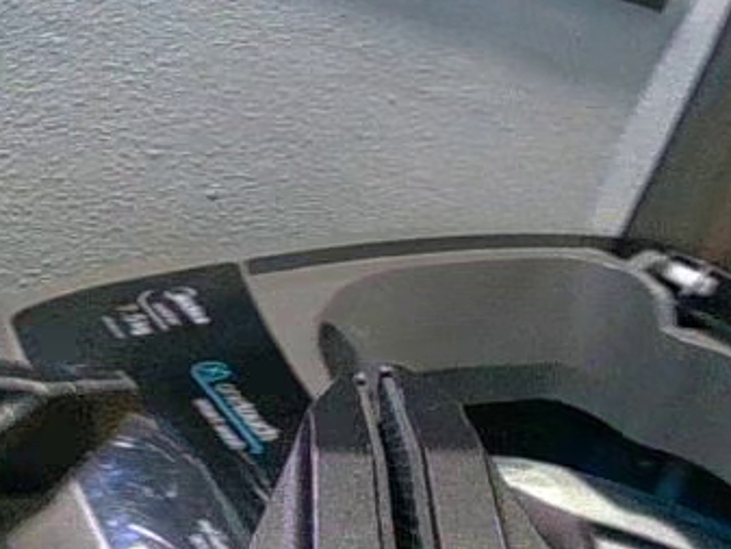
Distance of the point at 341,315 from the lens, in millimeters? The point at 341,315 sits 382 mm from the camera.
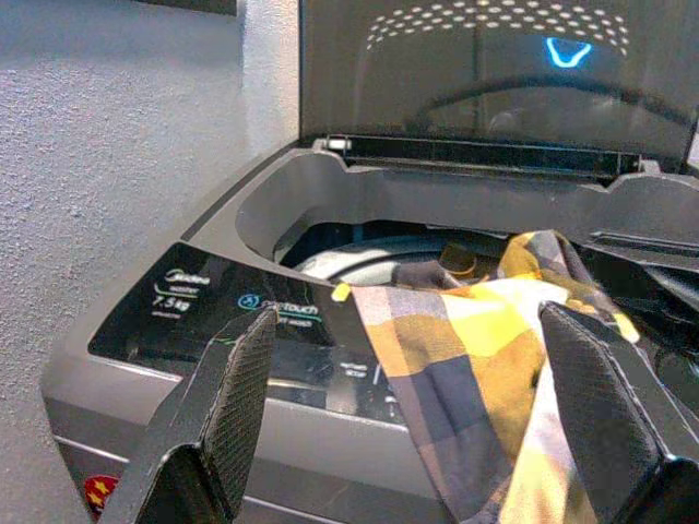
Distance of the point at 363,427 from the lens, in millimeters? The point at 363,427 sits 200 mm from the camera.
